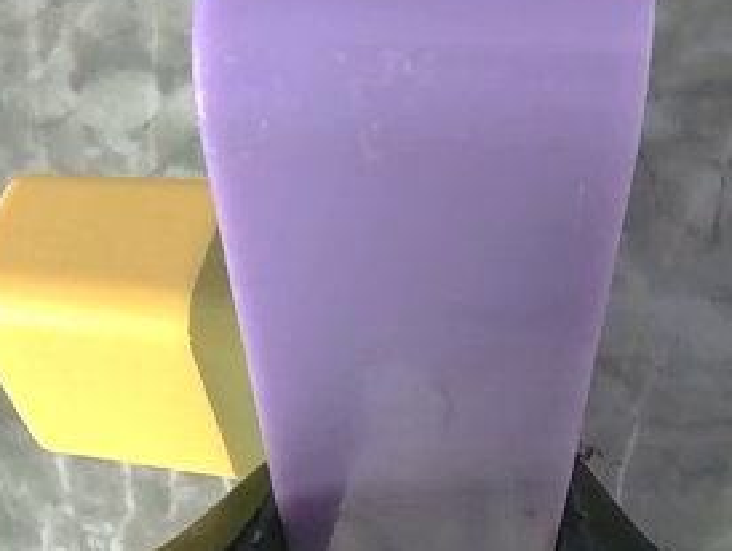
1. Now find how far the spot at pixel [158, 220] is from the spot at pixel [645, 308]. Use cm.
8.1
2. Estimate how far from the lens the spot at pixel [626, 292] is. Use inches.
6.8
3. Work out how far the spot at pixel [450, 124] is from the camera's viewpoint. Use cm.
7.4
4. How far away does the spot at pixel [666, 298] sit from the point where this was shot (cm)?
16.9
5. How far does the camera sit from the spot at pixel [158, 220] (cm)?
13.8
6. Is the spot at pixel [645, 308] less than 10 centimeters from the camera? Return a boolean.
false
